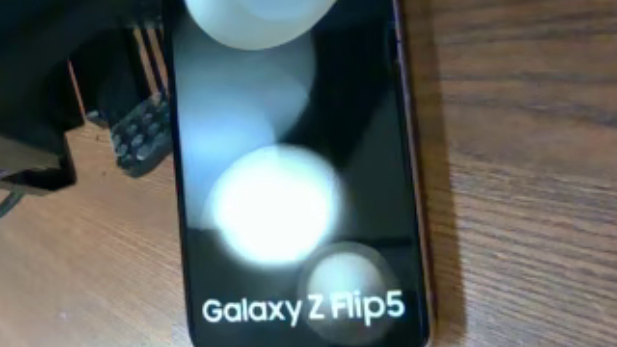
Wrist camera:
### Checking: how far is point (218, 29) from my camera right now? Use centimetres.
Around 18.2 centimetres.

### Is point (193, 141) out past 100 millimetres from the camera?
Yes.

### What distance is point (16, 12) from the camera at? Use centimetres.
Around 9.7 centimetres.

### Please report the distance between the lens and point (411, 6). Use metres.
Around 0.176 metres.

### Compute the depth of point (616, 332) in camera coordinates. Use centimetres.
Around 13.9 centimetres.

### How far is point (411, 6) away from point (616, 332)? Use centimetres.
Around 9.3 centimetres.

